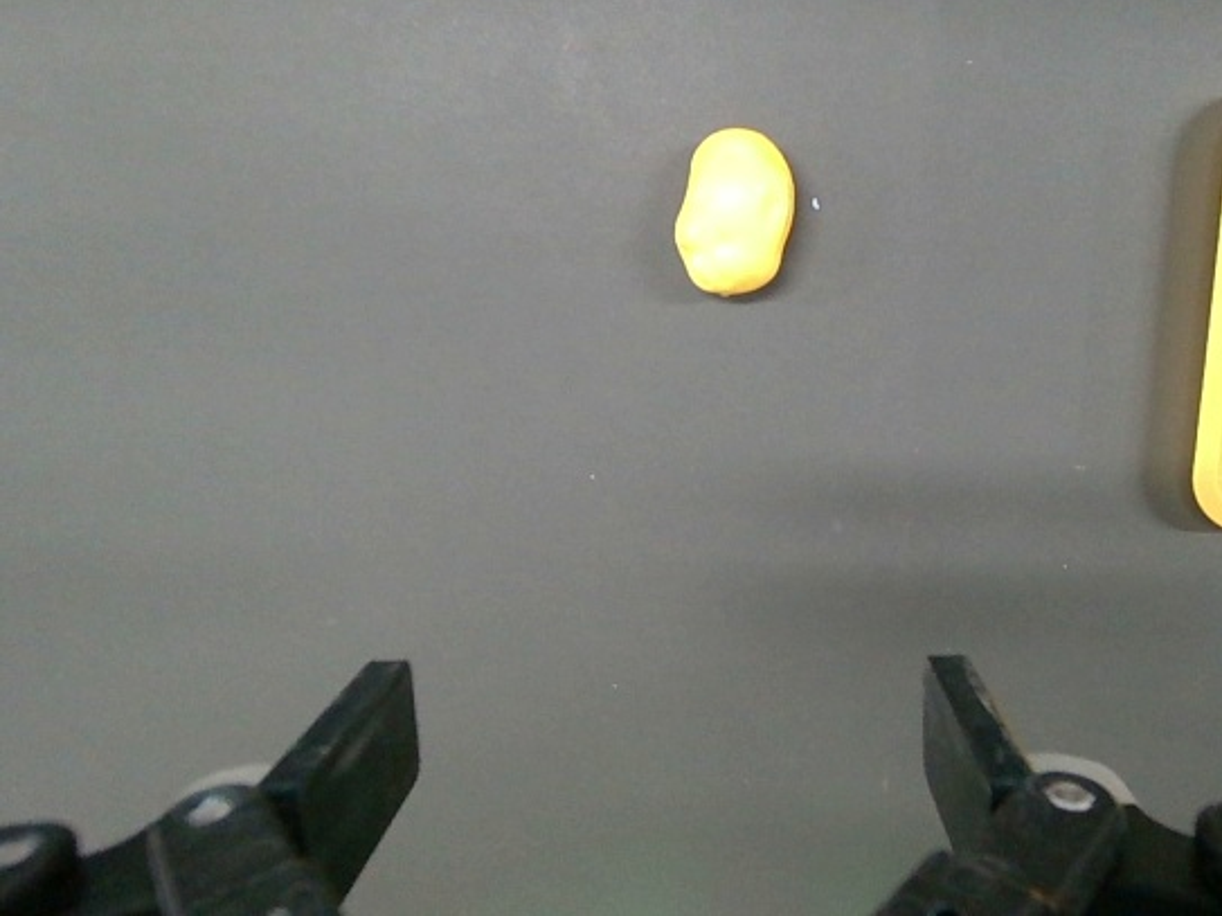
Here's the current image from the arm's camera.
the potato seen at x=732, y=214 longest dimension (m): 0.095
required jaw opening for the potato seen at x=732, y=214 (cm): 6.5
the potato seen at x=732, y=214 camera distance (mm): 484
